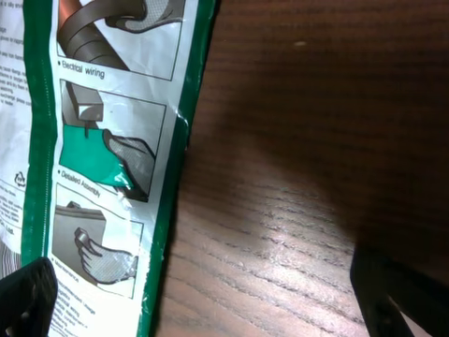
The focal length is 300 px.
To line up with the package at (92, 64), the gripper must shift left.
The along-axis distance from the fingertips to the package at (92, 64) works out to 49 mm.
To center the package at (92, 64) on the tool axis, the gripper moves 40 mm to the left and 59 mm up.
